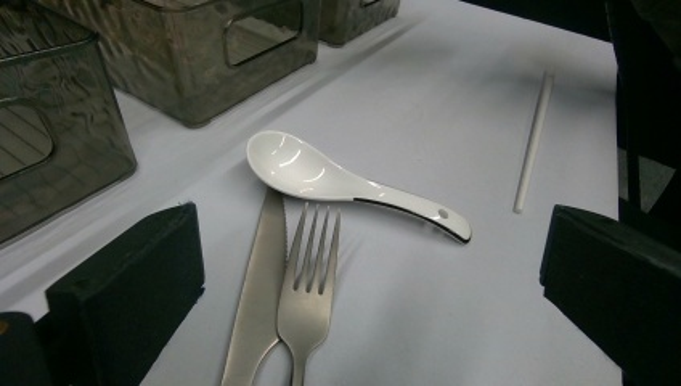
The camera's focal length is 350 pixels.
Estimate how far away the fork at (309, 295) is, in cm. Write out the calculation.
True size ≈ 2.3 cm
Endpoints: (282, 292), (331, 299)
Size in the image = √((331 − 282)² + (299 − 292)²) = 49 px
Distance = focal length × true size ÷ size in the image = 350 × 2.3 ÷ 49 = 16.4 cm
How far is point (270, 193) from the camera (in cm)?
20.0
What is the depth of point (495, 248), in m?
0.197
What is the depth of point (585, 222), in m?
0.074
